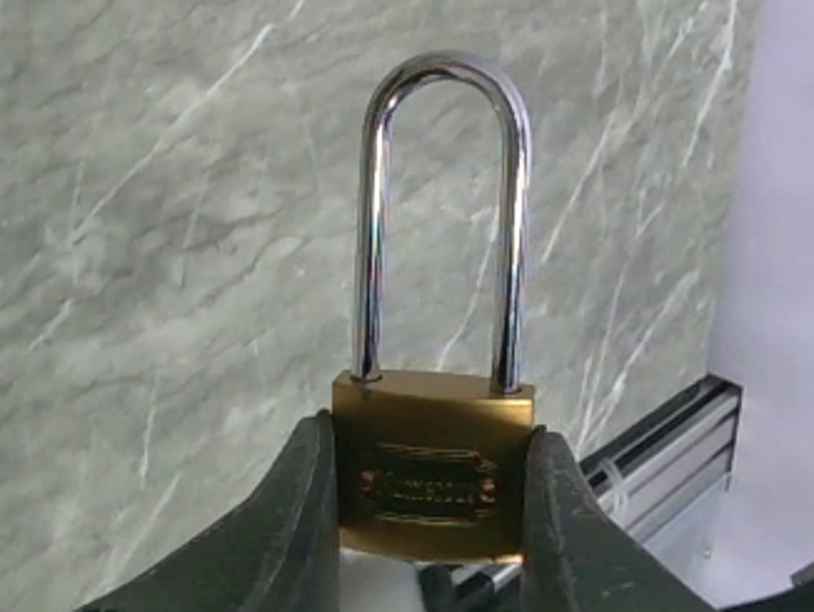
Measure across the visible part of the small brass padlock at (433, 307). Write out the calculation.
Real size ≈ 2.4 cm
Endpoints: (355, 307), (520, 307)
Size in pixels = 520 − 355 = 165 px
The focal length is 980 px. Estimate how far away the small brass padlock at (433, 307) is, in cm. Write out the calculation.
Depth = focal length × real size ÷ size in pixels = 980 × 2.4 ÷ 165 = 14.3 cm
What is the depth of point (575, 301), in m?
0.506
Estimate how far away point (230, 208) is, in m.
0.324
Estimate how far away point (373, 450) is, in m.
0.141
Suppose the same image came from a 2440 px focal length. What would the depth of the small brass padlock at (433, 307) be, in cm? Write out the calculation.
Depth = focal length × real size ÷ size in pixels = 2440 × 2.4 ÷ 165 = 35.5 cm
